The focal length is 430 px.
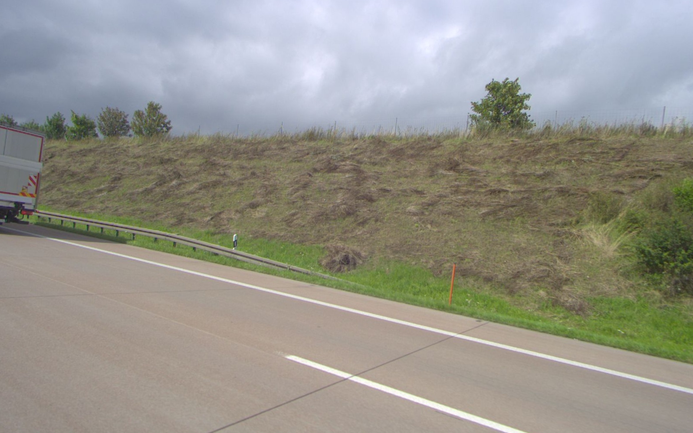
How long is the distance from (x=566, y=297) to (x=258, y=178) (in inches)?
814

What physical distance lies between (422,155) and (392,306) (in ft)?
57.2

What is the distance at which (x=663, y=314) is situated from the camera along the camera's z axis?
12.3m

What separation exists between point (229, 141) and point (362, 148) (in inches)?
580

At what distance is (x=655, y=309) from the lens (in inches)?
492

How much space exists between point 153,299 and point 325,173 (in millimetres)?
20216

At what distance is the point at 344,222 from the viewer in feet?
69.2

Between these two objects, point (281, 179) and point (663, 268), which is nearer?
point (663, 268)

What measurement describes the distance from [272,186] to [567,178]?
649 inches

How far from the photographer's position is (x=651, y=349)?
880 cm

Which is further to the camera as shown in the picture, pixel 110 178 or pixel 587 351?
pixel 110 178

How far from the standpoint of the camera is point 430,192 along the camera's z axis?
2150 cm

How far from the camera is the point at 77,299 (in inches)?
263

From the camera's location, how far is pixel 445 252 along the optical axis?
56.2 ft

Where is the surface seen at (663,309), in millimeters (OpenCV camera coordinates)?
(9312, 2635, 12547)

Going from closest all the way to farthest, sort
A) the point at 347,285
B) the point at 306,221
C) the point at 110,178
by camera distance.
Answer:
the point at 347,285
the point at 306,221
the point at 110,178

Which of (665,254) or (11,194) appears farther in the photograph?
(11,194)

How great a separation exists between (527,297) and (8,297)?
13.4 meters

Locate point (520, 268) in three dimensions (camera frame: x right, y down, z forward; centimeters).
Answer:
(622, 178, 1527)

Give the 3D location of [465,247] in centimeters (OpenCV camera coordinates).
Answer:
(478, 122, 1717)

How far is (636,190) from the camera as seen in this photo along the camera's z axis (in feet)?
59.8

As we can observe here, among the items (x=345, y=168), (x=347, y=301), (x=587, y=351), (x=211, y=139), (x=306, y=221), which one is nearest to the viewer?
(x=587, y=351)

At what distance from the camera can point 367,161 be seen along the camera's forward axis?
90.1ft
